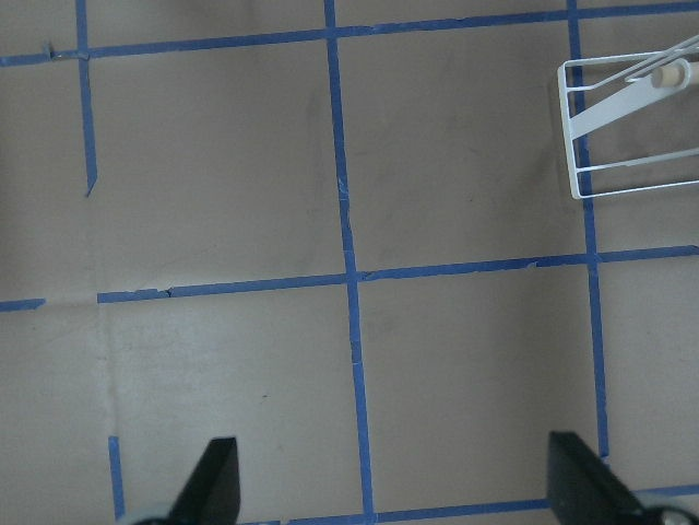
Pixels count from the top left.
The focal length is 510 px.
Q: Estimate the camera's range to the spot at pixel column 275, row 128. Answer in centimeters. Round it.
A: 50
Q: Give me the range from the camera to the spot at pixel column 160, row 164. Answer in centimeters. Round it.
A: 50
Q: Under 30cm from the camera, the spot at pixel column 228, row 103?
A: nope
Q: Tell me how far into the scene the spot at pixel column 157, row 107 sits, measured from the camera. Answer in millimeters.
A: 495
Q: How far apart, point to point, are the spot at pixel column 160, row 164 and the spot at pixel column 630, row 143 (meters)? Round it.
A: 0.46
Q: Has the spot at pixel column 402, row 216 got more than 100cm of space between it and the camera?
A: nope
